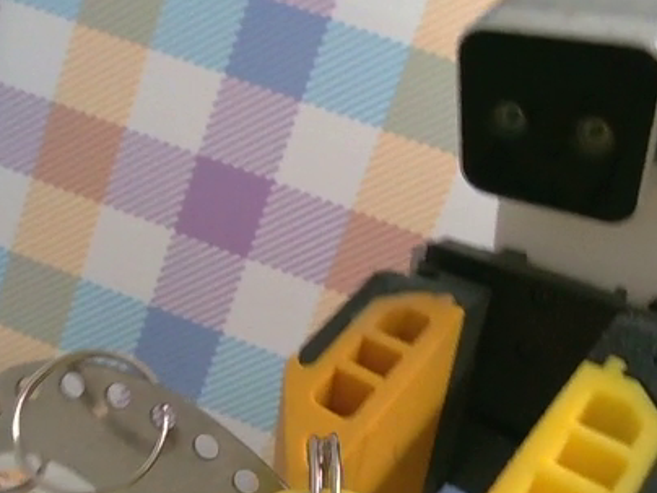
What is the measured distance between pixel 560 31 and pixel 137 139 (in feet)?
2.08

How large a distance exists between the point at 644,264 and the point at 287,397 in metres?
0.09

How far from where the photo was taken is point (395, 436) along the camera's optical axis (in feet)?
0.44

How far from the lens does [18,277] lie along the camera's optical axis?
723mm

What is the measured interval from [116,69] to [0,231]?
0.752ft

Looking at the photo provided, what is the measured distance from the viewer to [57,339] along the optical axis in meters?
0.72

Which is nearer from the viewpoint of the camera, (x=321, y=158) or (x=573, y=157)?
(x=573, y=157)

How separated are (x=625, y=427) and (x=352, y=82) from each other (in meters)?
0.59

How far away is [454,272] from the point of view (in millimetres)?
165

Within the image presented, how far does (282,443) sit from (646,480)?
6.5cm

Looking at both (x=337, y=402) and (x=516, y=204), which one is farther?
(x=516, y=204)

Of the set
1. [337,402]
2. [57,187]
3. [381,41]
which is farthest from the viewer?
[57,187]

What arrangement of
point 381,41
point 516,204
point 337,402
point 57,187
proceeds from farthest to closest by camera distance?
point 57,187 → point 381,41 → point 516,204 → point 337,402

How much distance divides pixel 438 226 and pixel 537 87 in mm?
546

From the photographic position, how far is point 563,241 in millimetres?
160

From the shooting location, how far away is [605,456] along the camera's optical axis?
0.11 metres

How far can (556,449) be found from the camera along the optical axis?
0.360 ft

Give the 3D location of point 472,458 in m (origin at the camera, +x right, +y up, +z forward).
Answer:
(0.039, -0.058, 0.171)

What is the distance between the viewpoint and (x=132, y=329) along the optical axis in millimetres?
713

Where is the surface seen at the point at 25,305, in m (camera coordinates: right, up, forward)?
(-0.351, -0.068, 0.724)

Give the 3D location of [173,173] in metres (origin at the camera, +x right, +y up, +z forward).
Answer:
(-0.170, 0.079, 0.700)

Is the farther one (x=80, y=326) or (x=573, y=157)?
(x=80, y=326)

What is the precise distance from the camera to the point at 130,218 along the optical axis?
707mm
